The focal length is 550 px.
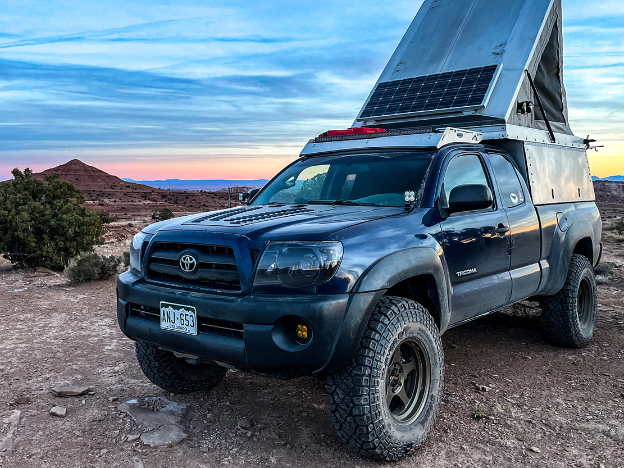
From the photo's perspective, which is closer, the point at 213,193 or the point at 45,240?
the point at 45,240

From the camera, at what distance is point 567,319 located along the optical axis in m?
5.79

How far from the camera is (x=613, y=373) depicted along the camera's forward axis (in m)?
5.20

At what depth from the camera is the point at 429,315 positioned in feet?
12.5

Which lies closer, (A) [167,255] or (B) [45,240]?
(A) [167,255]

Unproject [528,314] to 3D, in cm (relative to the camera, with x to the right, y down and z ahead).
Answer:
(292, 108, 754)

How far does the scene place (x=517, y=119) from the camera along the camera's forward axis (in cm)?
602

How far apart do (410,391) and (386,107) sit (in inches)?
163

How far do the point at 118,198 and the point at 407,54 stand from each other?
6017cm

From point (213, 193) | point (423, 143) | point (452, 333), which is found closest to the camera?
point (423, 143)

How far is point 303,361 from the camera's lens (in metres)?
3.20

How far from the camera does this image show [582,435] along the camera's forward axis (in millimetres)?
3894

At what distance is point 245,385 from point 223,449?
1180mm

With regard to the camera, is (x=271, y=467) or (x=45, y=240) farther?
(x=45, y=240)

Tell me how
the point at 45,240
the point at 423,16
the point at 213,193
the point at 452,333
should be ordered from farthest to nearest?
the point at 213,193 → the point at 45,240 → the point at 423,16 → the point at 452,333

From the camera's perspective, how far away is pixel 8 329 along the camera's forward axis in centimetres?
664

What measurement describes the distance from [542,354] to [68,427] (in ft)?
14.8

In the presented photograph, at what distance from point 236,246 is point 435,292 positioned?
4.92ft

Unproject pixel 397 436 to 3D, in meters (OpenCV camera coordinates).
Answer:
(0.53, 1.26, 3.46)

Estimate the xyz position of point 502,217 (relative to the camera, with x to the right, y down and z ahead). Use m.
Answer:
(1.64, -0.14, 4.81)

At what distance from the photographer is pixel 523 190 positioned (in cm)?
531

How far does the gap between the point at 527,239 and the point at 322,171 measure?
6.47 ft

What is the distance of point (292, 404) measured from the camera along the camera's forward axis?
14.4 feet
